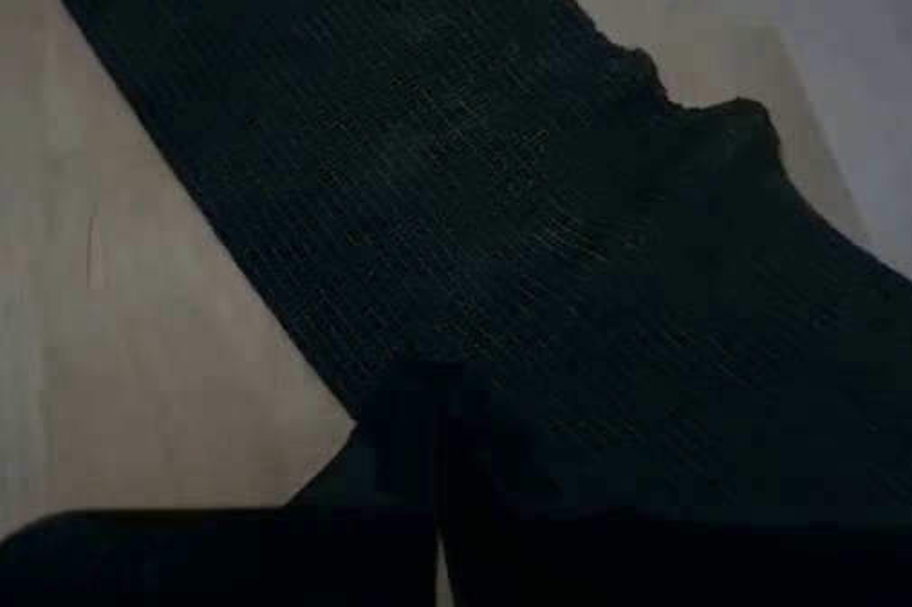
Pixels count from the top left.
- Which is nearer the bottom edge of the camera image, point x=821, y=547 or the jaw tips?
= point x=821, y=547
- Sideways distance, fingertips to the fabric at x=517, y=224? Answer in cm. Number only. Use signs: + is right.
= +2.0
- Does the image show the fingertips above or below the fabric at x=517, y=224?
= below
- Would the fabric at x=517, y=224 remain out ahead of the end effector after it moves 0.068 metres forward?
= no
